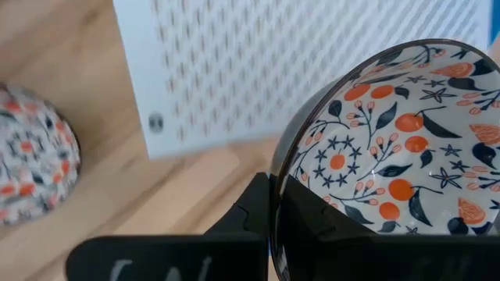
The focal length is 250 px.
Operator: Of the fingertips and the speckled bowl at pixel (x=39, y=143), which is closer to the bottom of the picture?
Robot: The fingertips.
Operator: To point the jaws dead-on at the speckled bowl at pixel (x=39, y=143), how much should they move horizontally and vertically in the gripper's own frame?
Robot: Left by 22.3 centimeters and down by 3.0 centimeters.
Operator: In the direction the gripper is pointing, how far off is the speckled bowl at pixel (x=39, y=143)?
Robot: 13.8 centimeters.
